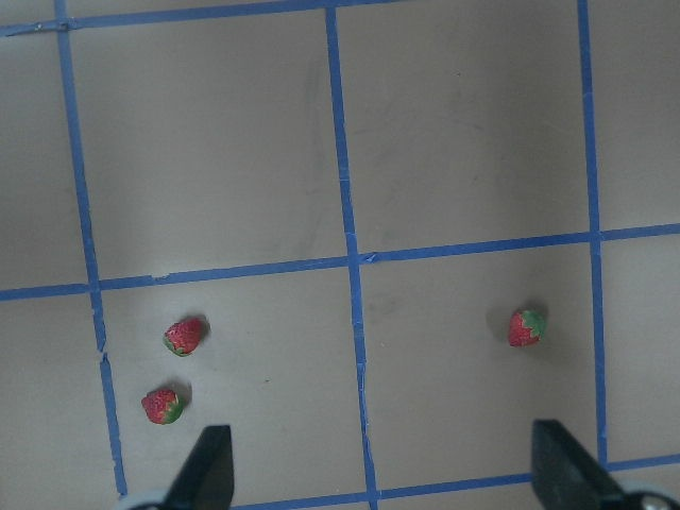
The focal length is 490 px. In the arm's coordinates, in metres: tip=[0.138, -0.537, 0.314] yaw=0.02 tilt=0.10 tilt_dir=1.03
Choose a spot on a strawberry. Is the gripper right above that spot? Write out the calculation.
Strawberry: pixel (527, 324)
Going straight down, the gripper lands at: (341, 309)
Error right in the picture: about 0.171 m
Error up in the picture: about -0.015 m
Picture right, in the arm's axes = (cos(yaw), sin(yaw)) = (cos(0.02), sin(0.02)) = (1.000, 0.020)
Picture up, in the arm's axes = (-sin(yaw), cos(yaw)) = (-0.020, 1.000)
Move = error right * picture right + error up * picture up = 0.171 * (1.000, 0.020) + (-0.015) * (-0.020, 1.000) = (0.171, -0.012) m
New position = tip + move = (0.138, -0.537) + (0.171, -0.012) = (0.309, -0.549) m
Length of the move = sqrt(0.171^2 + (-0.012)^2) = 0.171 m
Lined up (within 0.02 m)? 0.171 >= 0.02, so no
